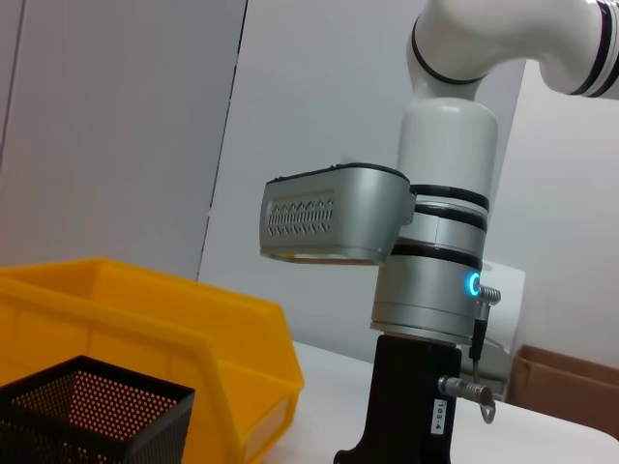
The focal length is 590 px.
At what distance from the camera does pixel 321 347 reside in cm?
86.0

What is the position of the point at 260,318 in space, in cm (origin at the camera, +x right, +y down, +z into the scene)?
(-3.6, 7.1, 50.0)

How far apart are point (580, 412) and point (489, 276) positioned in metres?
0.640

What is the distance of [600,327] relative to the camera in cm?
263.0

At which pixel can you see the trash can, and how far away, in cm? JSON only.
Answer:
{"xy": [145, 329], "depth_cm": 38.5}

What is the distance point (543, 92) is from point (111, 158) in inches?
93.68

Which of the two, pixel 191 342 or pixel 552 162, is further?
pixel 552 162

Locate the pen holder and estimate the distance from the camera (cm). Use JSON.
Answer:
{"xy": [87, 411], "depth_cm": 32.7}

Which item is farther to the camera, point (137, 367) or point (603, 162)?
point (603, 162)

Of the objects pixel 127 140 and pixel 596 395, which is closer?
pixel 127 140

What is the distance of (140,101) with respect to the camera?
66.9cm

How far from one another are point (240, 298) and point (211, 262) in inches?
15.54

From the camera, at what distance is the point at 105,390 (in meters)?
0.326

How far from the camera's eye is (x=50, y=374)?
0.998 ft

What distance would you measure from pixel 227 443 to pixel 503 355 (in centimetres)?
238.6

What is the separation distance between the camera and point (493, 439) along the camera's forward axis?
62.5 cm

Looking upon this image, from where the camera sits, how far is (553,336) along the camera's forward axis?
8.786 feet

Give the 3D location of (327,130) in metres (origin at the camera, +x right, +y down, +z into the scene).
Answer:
(0.035, -0.149, 0.838)

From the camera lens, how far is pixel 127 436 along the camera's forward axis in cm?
32.1
